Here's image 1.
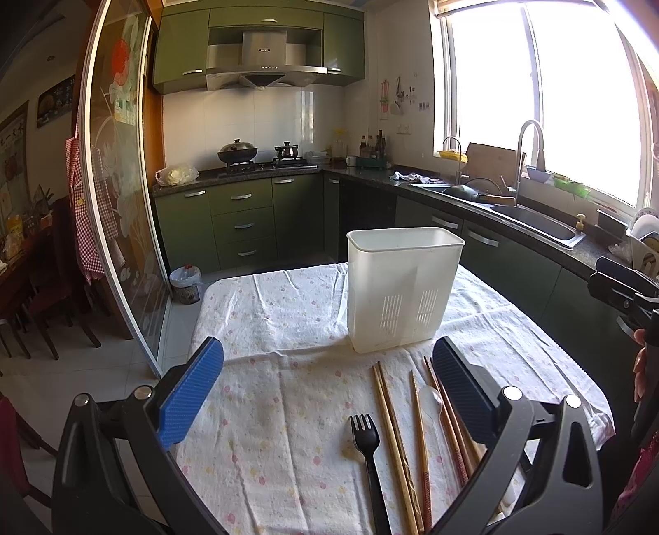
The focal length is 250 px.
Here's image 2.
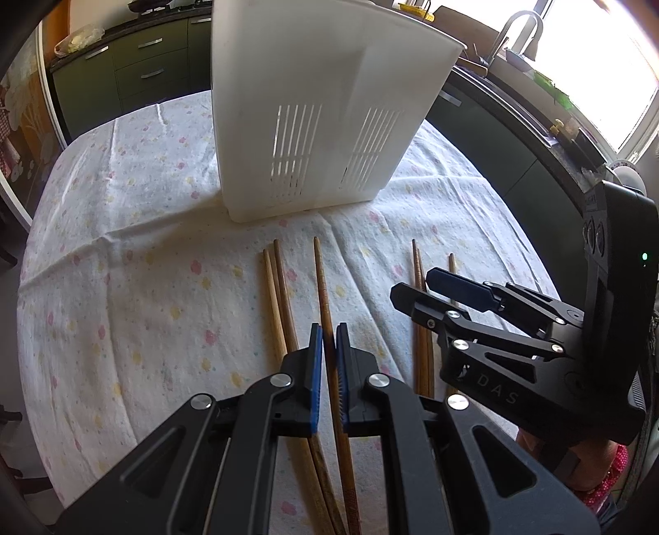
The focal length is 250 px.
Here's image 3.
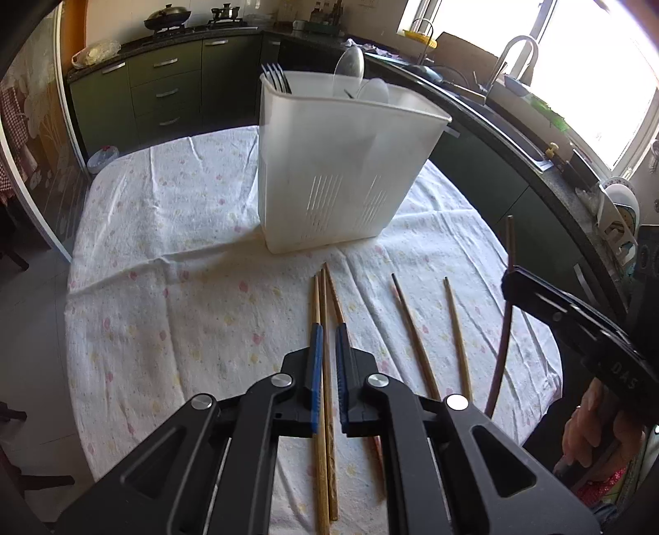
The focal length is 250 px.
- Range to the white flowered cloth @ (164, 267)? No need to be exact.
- 209 millimetres
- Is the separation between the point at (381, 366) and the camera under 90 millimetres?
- no
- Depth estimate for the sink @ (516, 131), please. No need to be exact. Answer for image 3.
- 689 millimetres
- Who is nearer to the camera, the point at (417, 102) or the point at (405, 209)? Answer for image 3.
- the point at (417, 102)
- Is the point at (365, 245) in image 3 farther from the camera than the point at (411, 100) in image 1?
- no
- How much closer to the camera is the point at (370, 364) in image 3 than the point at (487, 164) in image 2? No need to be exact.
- 424 millimetres
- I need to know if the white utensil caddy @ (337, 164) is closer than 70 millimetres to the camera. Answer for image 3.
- no
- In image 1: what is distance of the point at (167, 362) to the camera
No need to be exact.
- 1118 millimetres
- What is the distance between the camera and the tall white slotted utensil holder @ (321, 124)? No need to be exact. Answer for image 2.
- 125 millimetres
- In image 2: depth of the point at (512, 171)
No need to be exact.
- 463 millimetres
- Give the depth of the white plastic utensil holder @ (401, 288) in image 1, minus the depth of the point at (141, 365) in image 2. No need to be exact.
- 174 millimetres
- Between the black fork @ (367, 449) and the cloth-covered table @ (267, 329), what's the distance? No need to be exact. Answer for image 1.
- 236 millimetres
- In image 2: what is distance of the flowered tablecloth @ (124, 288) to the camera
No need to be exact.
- 135 millimetres
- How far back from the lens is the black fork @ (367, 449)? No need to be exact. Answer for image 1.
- 203 millimetres
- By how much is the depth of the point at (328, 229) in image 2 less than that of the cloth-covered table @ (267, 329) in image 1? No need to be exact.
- 187 millimetres
